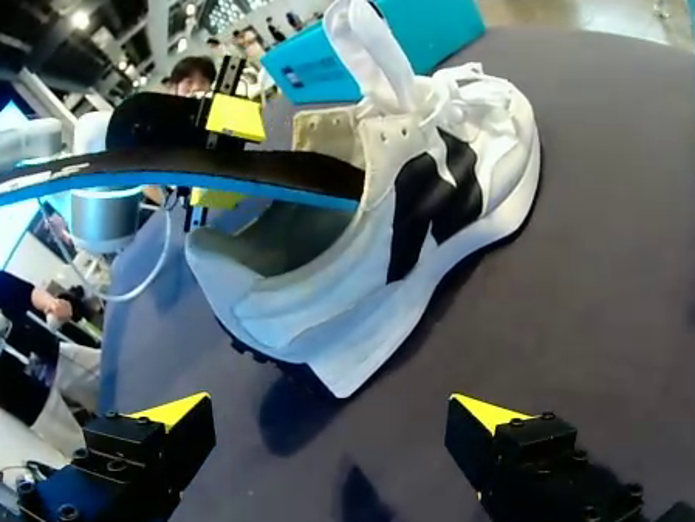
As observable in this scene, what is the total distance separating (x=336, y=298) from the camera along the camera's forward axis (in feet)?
0.509

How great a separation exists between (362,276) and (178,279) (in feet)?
1.232

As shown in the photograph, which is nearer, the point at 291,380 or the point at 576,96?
the point at 291,380

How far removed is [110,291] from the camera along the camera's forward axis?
64.7 centimetres

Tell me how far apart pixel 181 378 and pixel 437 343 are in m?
0.255

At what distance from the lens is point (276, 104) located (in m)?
0.809

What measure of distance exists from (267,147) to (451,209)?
1.620 ft

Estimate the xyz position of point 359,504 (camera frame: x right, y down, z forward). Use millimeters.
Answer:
(9, 132, 142)

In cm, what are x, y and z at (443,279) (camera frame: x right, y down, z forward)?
(6.4, 1.2, 21.0)

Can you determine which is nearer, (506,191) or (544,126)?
(506,191)

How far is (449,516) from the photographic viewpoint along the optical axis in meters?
0.117

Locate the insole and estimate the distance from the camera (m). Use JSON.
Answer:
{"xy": [201, 177], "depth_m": 0.110}

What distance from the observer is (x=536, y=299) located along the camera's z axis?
0.547ft

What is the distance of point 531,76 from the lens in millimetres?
309

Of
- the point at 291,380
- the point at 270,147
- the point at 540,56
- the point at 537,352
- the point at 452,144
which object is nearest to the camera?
the point at 537,352

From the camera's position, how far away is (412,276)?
0.601ft

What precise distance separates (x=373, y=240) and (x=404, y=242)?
2.1cm

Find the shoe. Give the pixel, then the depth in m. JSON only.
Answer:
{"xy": [432, 212], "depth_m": 0.171}

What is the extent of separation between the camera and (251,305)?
0.478ft
